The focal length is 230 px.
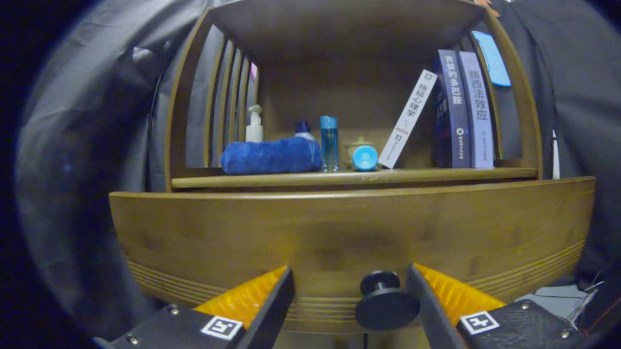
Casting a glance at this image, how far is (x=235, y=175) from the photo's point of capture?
13.89 inches

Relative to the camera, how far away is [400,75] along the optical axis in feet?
1.838

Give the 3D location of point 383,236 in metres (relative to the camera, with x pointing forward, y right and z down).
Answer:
(0.133, 0.046, 0.046)

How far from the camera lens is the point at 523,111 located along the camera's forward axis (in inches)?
8.44

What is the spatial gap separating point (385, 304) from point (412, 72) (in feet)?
2.220

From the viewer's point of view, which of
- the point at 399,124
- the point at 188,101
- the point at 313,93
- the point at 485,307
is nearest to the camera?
the point at 485,307

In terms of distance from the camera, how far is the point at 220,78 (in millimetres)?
441

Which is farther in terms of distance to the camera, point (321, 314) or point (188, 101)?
point (188, 101)

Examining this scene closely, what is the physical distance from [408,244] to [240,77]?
0.550 metres

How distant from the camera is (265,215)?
14.5 cm

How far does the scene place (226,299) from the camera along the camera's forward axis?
0.320 ft

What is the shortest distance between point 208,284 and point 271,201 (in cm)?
11.0

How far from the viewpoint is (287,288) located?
0.127 metres

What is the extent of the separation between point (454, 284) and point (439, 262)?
3.6 centimetres

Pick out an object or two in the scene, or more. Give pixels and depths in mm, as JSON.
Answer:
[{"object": "blue bottle", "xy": [329, 142], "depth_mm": 513}, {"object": "countertop", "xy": [352, 178], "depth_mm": 247}, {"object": "black round knob", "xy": [385, 304], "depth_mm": 103}, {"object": "pump bottle", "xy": [254, 125], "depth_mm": 532}, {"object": "folded blue towel", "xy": [271, 156], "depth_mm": 360}]

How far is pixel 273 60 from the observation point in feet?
1.856

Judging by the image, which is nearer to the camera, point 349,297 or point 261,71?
point 349,297

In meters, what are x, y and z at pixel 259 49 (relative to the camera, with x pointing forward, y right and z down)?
(0.499, -0.150, -0.374)
